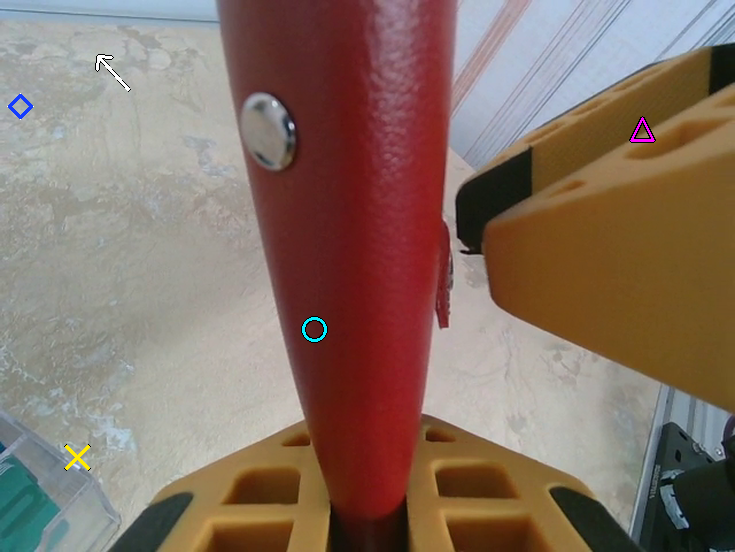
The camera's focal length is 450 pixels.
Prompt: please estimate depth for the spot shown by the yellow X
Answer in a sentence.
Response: From the viewpoint of this photo, the spot shown by the yellow X is 23.3 centimetres away.

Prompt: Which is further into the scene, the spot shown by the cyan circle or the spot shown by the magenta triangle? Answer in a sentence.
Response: Looking at the spot shown by the cyan circle and the spot shown by the magenta triangle, the one further back is the spot shown by the magenta triangle.

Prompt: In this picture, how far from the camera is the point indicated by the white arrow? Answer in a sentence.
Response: The point indicated by the white arrow lies at roughly 44.0 centimetres from the camera.

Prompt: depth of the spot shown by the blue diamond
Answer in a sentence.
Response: The distance between the camera and the spot shown by the blue diamond comes out to 35.9 centimetres.

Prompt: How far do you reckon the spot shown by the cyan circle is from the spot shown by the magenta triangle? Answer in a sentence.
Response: The actual distance between the spot shown by the cyan circle and the spot shown by the magenta triangle is close to 9.5 centimetres.

